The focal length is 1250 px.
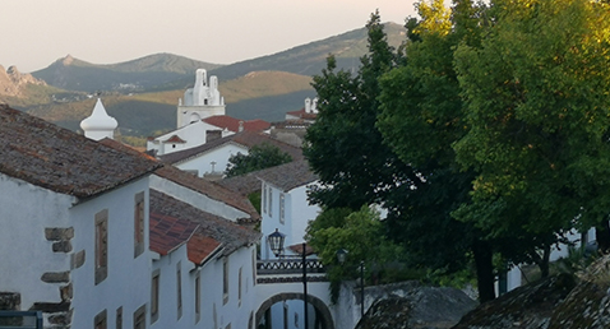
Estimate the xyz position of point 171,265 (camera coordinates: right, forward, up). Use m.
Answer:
(-3.61, 33.80, -2.74)

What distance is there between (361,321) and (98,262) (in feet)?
33.6

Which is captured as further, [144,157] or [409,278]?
[409,278]

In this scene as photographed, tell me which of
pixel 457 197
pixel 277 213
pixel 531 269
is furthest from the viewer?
pixel 277 213

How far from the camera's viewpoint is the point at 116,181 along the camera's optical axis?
2616cm

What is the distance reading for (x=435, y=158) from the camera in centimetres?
2948

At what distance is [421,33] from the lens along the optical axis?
2820 cm

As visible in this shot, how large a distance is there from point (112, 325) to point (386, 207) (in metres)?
8.10

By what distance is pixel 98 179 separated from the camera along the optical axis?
25.7 meters

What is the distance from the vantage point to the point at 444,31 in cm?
2777

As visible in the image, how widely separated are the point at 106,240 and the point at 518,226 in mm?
8613

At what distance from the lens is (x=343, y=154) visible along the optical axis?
1237 inches

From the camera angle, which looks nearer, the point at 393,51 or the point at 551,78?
the point at 551,78

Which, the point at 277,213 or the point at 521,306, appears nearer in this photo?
the point at 521,306

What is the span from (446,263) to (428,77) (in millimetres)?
5988

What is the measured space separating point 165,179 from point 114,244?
1926 centimetres

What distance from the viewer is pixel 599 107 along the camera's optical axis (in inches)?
871

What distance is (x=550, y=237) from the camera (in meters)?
27.6

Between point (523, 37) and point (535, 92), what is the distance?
3.50 feet

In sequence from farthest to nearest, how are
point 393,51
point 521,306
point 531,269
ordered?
point 531,269 > point 393,51 > point 521,306

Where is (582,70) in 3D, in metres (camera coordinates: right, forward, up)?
(4.85, 22.38, 1.66)

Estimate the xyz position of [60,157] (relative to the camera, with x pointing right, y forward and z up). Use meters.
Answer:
(-5.22, 26.43, 0.14)

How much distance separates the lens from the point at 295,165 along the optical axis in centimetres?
7215
